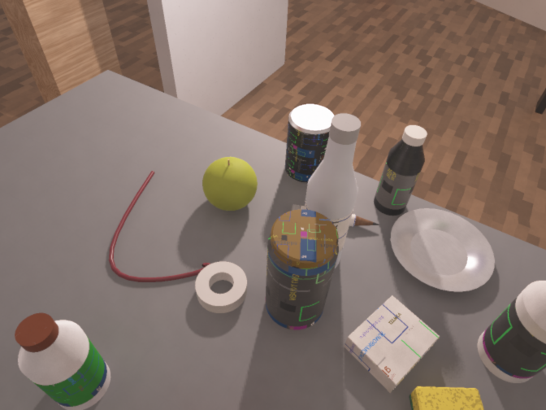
What is the depth value of point (310,113)?
Options: 24.3 inches | 12.6 inches
Answer:
24.3 inches
What distance is point (375,104) from the camera at?
Options: 36.8 inches | 167.9 inches | 359.0 inches | 78.6 inches
Answer:
78.6 inches
From where this photo was taken, how far away is the bottle at (62,361)?
Options: 14.3 inches | 33.1 inches | 21.7 inches
Answer:
14.3 inches
